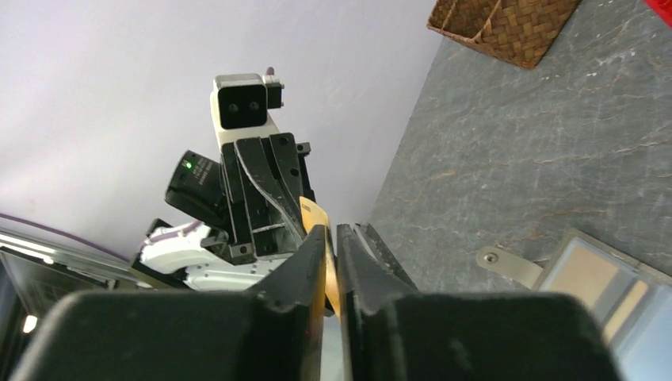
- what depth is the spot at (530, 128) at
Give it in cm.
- approx. 36.0 centimetres
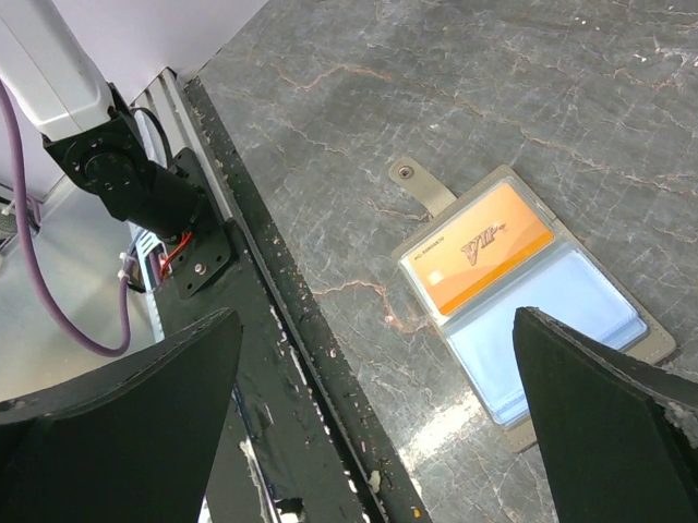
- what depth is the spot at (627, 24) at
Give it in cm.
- approx. 31.5 centimetres
